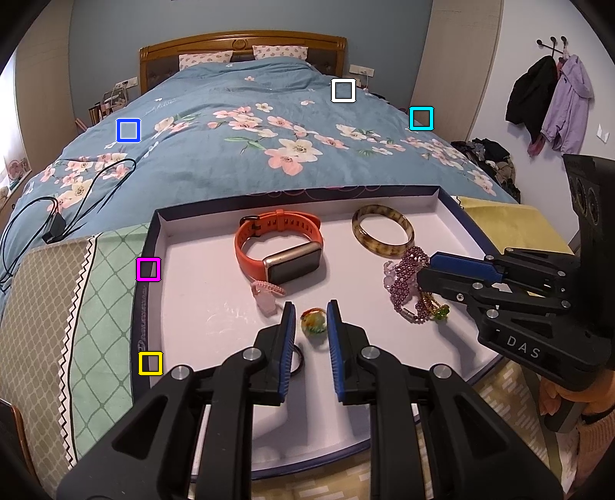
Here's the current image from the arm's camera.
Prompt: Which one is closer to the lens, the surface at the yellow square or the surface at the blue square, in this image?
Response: The surface at the yellow square

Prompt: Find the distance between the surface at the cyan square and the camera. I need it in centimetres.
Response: 200.8 cm

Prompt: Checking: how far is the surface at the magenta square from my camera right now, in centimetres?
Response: 13.6 cm

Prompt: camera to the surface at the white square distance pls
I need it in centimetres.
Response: 118.9 cm

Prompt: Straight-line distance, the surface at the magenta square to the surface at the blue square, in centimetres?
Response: 86.7 cm

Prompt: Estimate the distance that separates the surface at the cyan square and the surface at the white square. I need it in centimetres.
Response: 132.8 cm

